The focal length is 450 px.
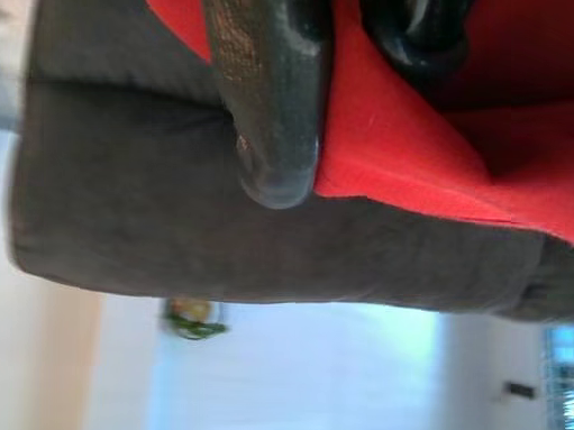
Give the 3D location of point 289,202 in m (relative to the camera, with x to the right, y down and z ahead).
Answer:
(0.000, -0.002, 0.079)

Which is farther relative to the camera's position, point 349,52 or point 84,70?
point 84,70

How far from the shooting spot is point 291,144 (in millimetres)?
63

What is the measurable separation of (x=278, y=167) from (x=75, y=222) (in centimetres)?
45.1

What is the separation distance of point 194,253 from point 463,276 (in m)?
0.360

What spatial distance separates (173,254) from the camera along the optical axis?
0.488m

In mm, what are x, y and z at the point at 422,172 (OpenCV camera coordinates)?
(18, -6, 58)

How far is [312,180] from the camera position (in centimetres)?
7.2

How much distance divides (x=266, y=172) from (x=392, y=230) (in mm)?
487

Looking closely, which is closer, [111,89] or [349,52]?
[349,52]

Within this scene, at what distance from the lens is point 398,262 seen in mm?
554

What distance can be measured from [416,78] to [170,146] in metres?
0.436

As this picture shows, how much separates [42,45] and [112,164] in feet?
0.500

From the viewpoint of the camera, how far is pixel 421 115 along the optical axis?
0.056 metres

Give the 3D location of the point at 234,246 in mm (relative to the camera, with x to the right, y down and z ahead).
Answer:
(-58, 35, 495)

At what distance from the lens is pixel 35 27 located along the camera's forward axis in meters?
0.476

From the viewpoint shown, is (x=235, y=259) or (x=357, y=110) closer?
(x=357, y=110)

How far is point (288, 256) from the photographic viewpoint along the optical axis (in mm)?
514

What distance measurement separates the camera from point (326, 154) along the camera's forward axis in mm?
66

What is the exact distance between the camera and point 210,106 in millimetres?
486

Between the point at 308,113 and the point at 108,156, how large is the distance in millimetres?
442
